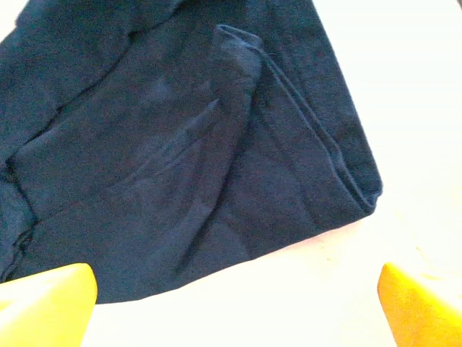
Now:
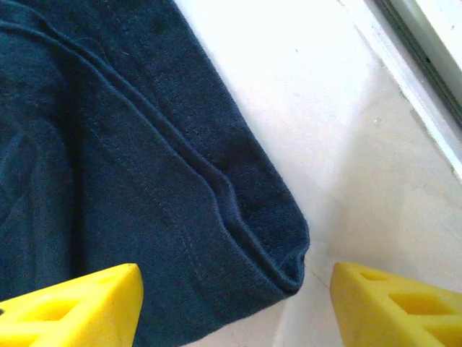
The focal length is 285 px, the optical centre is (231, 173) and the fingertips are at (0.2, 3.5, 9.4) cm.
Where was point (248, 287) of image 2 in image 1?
[342, 204]
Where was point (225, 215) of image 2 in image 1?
[335, 164]
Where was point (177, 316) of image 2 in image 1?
[288, 223]
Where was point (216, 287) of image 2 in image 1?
[320, 205]
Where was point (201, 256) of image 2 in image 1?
[314, 187]
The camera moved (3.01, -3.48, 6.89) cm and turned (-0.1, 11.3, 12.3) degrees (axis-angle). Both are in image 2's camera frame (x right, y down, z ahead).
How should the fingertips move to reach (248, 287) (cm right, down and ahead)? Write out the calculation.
Match in image 1: (342, 204)
Lens distortion: small
With the camera's turn undone = (342, 204) rotated by (0.1, -11.3, -12.3) degrees = (285, 185)
Parallax in y = 185 - 287 = -102 px
Pixels from centre = 185 - 173 = 12 px
Depth = (focal length * move down - pixels from centre * move ahead) / parallax = (285 * (-3.48) - 12 * 6.89) / (-102) = (-991.8 - 82.68) / (-102) = -1074.48 / (-102) = 10.5 cm
Right of the camera = (x - centre x) * depth / focal length = (248 - 231) * 10.5 / 285 = 0.6 cm
Down from the camera = (y - centre y) * depth / focal length = (287 - 173) * 10.5 / 285 = 4.2 cm
From the fingertips = (right, down, depth) - fingertips = (0.6, 4.2, 10.5) - (0.2, 3.5, 9.4) = (0.4, 0.7, 1.1) cm
Would closing now pinch that exact spot? maybe
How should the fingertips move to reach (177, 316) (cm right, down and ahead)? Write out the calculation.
Match in image 1: (288, 223)
Lens distortion: small
With the camera's turn undone = (288, 223) rotated by (0.1, -11.3, -12.3) degrees = (240, 214)
Parallax in y = 214 - 316 = -102 px
Pixels from centre = 214 - 173 = 41 px
Depth = (focal length * move down - pixels from centre * move ahead) / parallax = (285 * (-3.48) - 41 * 6.89) / (-102) = (-991.8 - 282.49) / (-102) = -1274.29 / (-102) = 12.5 cm
Right of the camera = (x - centre x) * depth / focal length = (177 - 231) * 12.5 / 285 = -2.4 cm
Down from the camera = (y - centre y) * depth / focal length = (316 - 173) * 12.5 / 285 = 6.3 cm
From the fingertips = (right, down, depth) - fingertips = (-2.4, 6.3, 12.5) - (0.2, 3.5, 9.4) = (-2.6, 2.8, 3.1) cm
Would closing now pinch that exact spot? no
